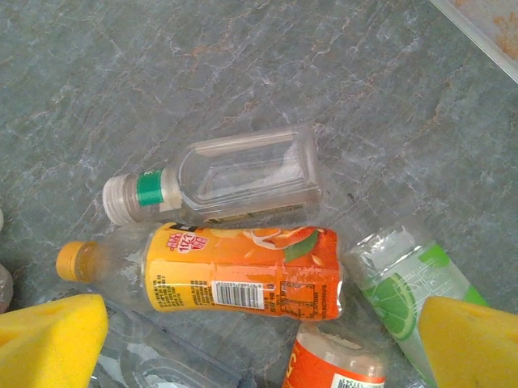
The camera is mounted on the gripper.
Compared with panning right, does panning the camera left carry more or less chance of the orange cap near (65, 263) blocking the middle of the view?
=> more
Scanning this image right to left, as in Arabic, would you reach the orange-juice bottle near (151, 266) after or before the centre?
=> after
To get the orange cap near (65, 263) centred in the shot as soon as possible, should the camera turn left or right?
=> left
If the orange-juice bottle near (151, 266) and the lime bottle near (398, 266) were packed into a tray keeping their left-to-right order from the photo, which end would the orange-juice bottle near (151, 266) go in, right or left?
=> left
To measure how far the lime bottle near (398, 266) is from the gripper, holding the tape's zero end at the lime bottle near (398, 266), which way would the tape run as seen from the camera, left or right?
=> left
